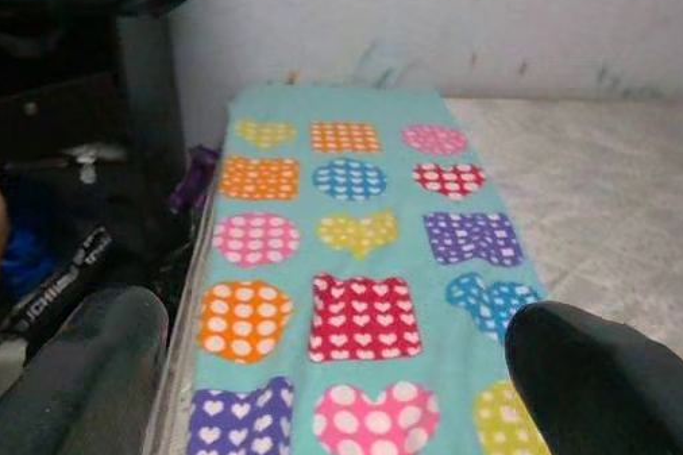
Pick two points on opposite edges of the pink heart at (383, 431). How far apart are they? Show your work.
True size ~ 11.1 cm
Edge pixels: (321, 398), (419, 450)
Apparent size = sqrt((419 - 321)**2 + (450 - 398)**2) = 111 px
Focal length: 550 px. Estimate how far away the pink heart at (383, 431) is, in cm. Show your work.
Depth = focal length * true size / apparent size = 550 * 11.1 / 111 = 55.0 cm
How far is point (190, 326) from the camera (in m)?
0.65
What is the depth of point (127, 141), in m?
0.99
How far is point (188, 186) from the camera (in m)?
1.18
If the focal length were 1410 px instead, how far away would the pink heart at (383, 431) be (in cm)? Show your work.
Depth = focal length * true size / apparent size = 1410 * 11.1 / 111 = 141.0 cm
